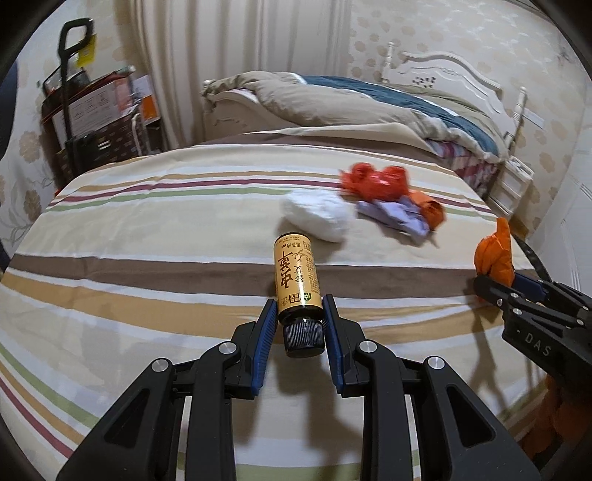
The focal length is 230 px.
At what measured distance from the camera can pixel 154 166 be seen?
27.5cm

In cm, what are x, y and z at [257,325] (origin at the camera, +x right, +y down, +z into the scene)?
(-1.7, 3.3, 9.3)

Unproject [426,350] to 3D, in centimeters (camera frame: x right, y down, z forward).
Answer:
(8.6, 6.9, 12.3)

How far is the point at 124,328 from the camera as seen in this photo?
118 millimetres

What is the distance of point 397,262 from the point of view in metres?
0.18

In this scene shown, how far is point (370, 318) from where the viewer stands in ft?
0.46

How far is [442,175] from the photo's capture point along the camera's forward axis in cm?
31.1

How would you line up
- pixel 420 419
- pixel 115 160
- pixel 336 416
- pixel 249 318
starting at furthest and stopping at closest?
pixel 115 160, pixel 249 318, pixel 336 416, pixel 420 419

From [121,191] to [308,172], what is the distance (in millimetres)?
256

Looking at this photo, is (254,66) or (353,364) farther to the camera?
(254,66)

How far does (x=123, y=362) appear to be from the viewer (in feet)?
0.33

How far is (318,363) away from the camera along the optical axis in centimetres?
11.9

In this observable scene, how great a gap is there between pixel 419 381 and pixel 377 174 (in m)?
0.19

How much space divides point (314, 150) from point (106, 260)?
0.30m

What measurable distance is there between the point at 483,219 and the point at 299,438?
0.33 metres

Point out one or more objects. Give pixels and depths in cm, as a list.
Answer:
- striped bed (148, 229): 18.6 cm

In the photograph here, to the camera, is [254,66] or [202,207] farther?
[254,66]

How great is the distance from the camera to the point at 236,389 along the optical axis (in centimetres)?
6.3
